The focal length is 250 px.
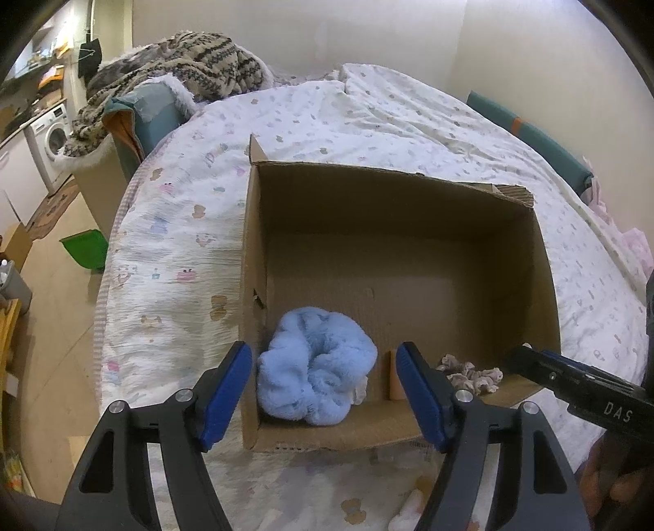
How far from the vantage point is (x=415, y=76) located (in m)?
1.21

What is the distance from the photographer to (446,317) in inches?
10.10

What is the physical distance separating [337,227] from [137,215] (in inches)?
10.55

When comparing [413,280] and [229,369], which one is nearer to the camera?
[229,369]

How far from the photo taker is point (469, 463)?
44mm

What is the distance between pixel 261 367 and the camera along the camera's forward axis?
0.15 meters

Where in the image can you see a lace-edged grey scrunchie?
(470, 374)

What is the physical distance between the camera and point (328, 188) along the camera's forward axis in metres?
0.19

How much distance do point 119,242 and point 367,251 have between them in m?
0.31

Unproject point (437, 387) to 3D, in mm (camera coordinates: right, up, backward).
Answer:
(41, -40, -78)

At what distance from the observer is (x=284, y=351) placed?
16.2 centimetres

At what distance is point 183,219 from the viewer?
30.4 centimetres

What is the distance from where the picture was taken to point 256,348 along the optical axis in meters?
0.17

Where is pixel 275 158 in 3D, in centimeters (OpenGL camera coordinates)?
(-9.7, 24.0, -46.1)

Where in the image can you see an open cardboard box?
(544, 262)

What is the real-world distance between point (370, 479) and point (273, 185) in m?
0.26

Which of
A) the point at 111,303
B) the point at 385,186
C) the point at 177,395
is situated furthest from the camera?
the point at 111,303

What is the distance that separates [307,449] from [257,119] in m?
0.67

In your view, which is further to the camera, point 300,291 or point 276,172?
point 300,291
